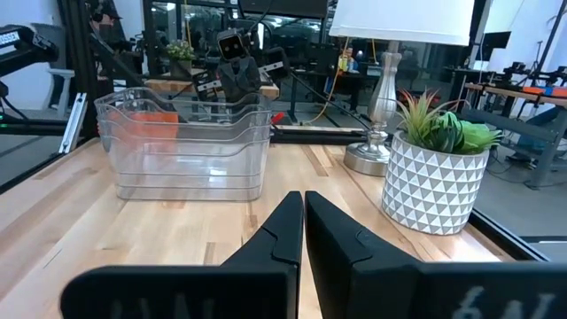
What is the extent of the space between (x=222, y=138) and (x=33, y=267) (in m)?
0.261

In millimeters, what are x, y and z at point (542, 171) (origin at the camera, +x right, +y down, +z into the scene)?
(2611, 123, 2867)

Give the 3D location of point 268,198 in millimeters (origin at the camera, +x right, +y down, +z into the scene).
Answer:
(-22, 66, 486)

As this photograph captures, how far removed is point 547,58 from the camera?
3673 mm

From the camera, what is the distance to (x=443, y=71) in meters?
4.420

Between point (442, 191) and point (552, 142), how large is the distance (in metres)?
3.381

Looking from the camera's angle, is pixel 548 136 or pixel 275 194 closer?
pixel 275 194

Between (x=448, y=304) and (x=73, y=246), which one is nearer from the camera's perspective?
(x=448, y=304)

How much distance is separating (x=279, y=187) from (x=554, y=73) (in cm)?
439.7

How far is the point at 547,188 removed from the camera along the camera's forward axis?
291.7 centimetres

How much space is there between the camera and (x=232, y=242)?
14.64 inches

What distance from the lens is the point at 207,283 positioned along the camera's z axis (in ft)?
0.115

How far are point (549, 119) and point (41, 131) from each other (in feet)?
13.335

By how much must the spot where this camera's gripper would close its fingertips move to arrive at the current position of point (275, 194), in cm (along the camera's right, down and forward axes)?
(-2.3, 4.2, 39.2)

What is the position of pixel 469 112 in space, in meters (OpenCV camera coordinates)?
(2.395, -0.603, 3.672)

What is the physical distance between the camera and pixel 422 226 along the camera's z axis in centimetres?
42.0

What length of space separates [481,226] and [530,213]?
2684mm

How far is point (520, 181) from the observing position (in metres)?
3.051

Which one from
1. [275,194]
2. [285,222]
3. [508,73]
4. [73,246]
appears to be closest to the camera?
[285,222]

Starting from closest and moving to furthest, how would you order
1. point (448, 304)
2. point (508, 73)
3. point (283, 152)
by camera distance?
point (448, 304), point (283, 152), point (508, 73)

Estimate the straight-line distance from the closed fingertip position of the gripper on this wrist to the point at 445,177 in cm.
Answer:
34.7

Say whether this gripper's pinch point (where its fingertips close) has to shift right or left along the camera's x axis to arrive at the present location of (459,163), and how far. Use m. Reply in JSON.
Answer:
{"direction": "right", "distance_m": 0.223}

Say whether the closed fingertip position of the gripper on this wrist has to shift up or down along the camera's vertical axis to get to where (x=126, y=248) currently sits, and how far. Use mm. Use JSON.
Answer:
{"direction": "down", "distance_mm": 89}

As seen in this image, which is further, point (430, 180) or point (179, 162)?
point (179, 162)

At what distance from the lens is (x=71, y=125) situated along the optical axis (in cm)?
63.9

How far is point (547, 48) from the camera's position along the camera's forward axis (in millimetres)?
3747

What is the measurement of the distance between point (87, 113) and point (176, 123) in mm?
414
